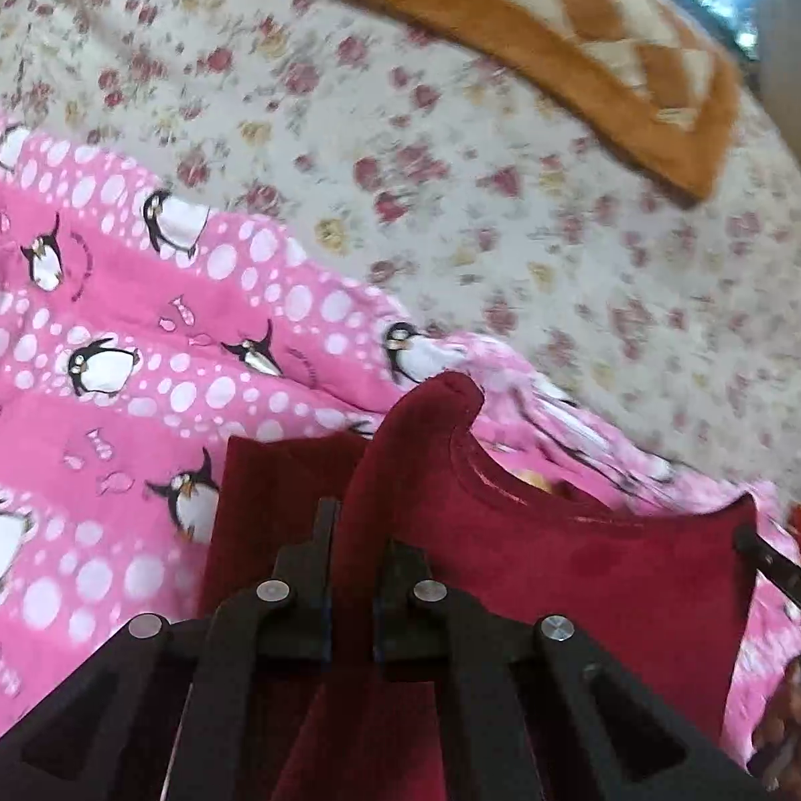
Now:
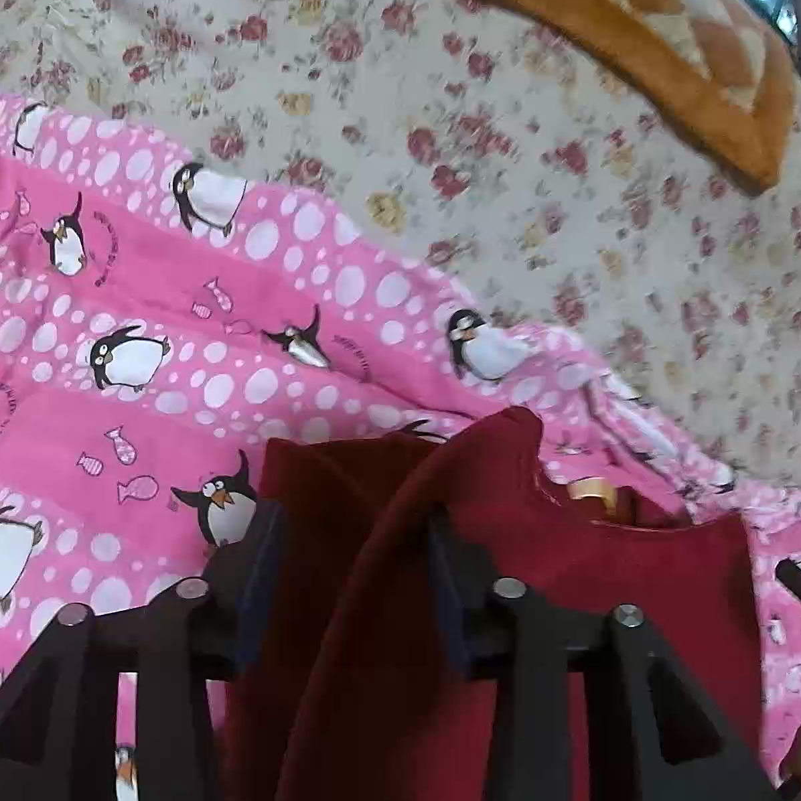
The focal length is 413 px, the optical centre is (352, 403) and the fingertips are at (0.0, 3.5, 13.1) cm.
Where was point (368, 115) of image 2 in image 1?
[319, 146]
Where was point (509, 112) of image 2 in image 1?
[448, 141]
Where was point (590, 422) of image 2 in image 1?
[521, 421]
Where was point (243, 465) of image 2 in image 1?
[206, 461]
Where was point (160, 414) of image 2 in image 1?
[132, 417]
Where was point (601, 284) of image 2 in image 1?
[532, 296]
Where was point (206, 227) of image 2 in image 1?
[172, 249]
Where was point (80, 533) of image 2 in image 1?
[66, 522]
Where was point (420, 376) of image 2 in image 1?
[361, 382]
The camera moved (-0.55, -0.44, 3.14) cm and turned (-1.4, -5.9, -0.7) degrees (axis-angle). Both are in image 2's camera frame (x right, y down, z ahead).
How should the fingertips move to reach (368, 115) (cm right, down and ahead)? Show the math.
Same point in image 1: (319, 146)
Lens distortion: too large to triangulate
Estimated depth ≈ 22.6 cm
Right of the camera ≈ 1.0 cm
Down from the camera ≈ -19.2 cm
From the fingertips = (right, down, depth) - fingertips = (1.0, -19.2, 22.6) - (0.0, 3.5, 13.1) = (1.0, -22.7, 9.5) cm
Is that point where the fingertips would close? no
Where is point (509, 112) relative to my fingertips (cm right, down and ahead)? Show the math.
Same point in image 1: (448, 141)
Lens distortion: too large to triangulate
Estimated depth ≈ 21.3 cm
Right of the camera ≈ 10.6 cm
Down from the camera ≈ -19.6 cm
From the fingertips = (right, down, depth) - fingertips = (10.6, -19.6, 21.3) - (0.0, 3.5, 13.1) = (10.6, -23.1, 8.2) cm
Is that point where the fingertips would close? no
